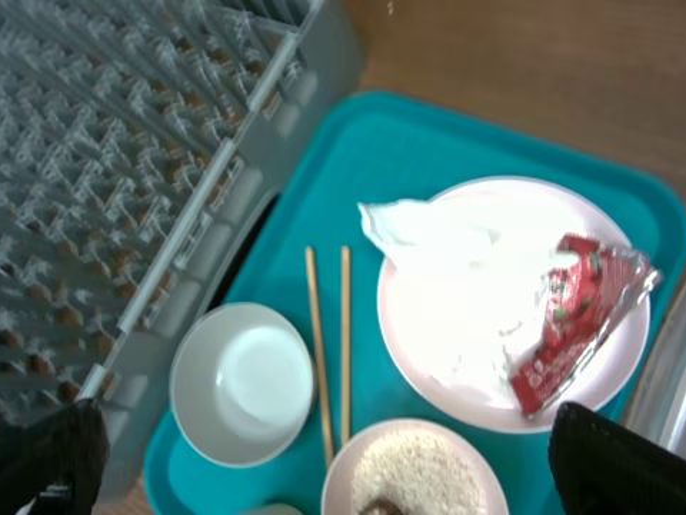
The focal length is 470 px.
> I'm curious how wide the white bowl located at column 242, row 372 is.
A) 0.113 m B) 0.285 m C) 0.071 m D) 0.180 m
A) 0.113 m
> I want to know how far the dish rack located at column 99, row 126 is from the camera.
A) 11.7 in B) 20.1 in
B) 20.1 in
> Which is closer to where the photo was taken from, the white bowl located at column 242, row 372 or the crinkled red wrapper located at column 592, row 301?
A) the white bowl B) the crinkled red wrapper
B) the crinkled red wrapper
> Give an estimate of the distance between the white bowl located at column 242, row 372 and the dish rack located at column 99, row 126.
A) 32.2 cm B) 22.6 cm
A) 32.2 cm
